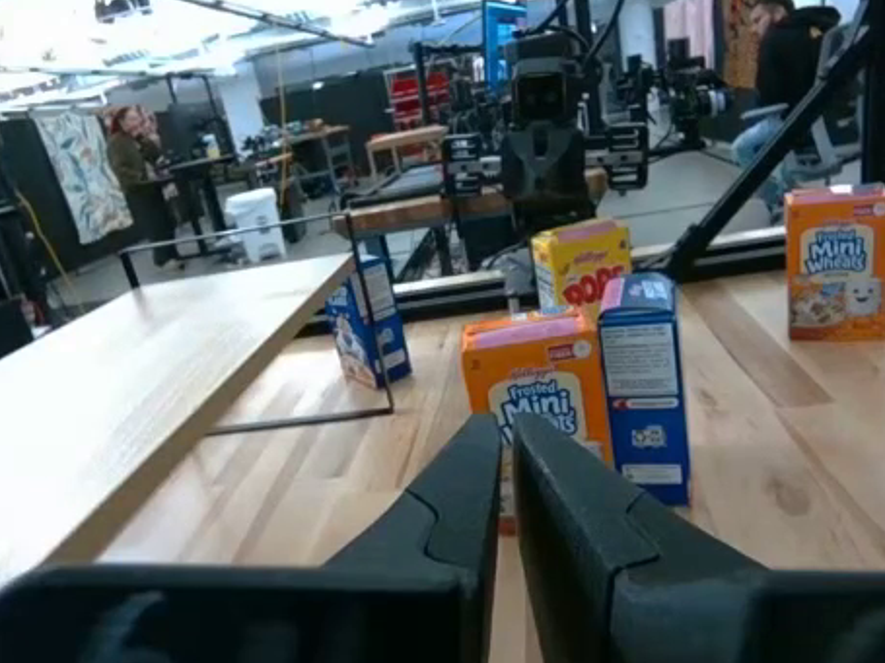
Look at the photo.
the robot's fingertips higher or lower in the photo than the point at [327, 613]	Higher.
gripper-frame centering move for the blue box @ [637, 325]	Right 8.7 cm; down 5.5 cm.
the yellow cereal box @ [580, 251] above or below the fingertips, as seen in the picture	Above.
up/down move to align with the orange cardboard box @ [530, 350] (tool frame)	Down 6.8 cm.
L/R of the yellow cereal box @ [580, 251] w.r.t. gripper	Right.
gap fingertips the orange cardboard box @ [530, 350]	22.8 cm.
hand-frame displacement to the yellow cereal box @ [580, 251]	Right 8.7 cm; down 5.2 cm; forward 38.6 cm.
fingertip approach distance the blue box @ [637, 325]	22.1 cm.
